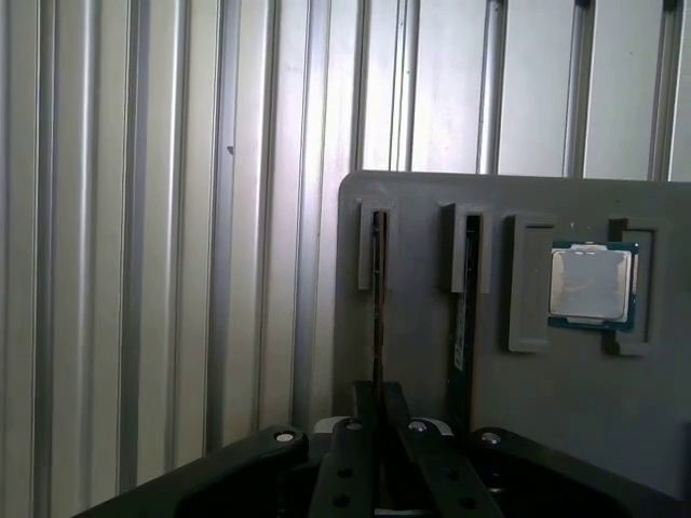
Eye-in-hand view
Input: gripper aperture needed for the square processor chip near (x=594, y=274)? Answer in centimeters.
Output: 3.3 cm
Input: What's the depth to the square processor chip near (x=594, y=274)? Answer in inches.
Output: 7.0 in
